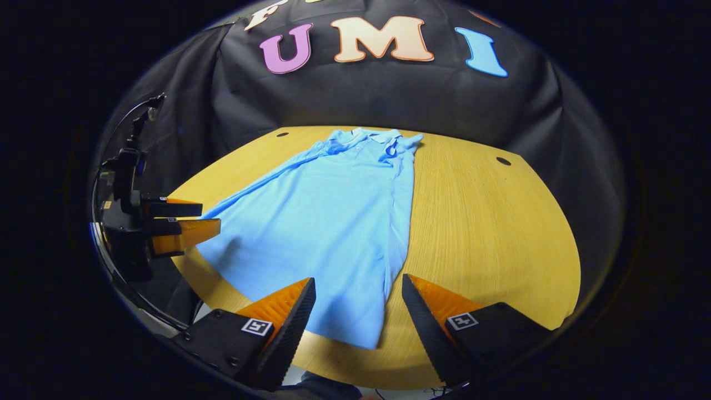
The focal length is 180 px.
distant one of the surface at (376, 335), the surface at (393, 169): the surface at (393, 169)
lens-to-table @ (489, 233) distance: 222 millimetres
